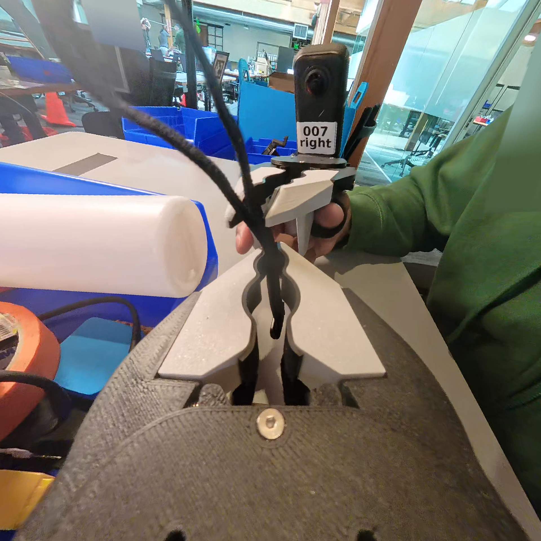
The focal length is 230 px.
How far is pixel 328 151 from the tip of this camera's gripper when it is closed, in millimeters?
142

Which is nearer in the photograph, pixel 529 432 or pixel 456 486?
pixel 456 486

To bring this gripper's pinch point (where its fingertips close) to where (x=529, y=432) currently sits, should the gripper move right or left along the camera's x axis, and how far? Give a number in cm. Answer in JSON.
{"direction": "right", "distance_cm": 19.8}

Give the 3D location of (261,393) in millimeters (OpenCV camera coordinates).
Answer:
(-7, 98, 182)

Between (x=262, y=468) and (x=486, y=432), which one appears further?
(x=486, y=432)

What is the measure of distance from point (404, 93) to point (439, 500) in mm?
4911

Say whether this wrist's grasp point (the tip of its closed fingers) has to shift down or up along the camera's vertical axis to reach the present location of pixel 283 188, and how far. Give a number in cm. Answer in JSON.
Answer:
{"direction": "up", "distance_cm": 3.1}

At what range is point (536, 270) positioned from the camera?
18.0cm

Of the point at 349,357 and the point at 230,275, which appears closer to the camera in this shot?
the point at 349,357

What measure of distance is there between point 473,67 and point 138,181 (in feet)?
12.07

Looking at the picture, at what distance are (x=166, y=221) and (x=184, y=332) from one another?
8.4 cm

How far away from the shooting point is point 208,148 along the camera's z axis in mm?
633

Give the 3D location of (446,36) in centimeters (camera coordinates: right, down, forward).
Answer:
(217.8, -288.8, 280.5)

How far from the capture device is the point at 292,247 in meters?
0.21

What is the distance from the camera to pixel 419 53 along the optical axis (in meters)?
3.26

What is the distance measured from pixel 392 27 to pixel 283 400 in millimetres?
1776

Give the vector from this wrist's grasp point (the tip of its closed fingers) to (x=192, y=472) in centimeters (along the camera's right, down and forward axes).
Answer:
(-1.5, 5.4, -10.9)

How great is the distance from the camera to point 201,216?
0.598ft

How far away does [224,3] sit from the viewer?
174.45 inches

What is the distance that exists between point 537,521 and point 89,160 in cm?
73.1

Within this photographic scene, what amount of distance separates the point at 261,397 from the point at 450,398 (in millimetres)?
170

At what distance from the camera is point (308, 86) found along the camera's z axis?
194 millimetres

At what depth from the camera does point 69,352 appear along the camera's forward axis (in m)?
0.16

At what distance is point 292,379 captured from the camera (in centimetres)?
18.9

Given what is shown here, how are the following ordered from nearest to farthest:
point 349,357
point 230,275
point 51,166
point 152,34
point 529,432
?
1. point 349,357
2. point 230,275
3. point 529,432
4. point 51,166
5. point 152,34

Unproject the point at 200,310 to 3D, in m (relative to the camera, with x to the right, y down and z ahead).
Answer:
(-0.026, 0.015, 0.085)

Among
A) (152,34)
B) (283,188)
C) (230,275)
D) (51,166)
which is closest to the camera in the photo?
(230,275)
